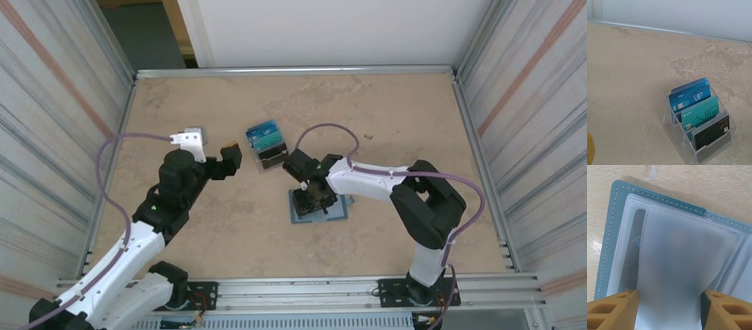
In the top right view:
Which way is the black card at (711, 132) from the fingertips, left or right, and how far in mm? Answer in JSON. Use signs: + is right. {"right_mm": 57}
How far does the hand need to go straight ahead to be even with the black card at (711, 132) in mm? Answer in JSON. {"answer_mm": 156}
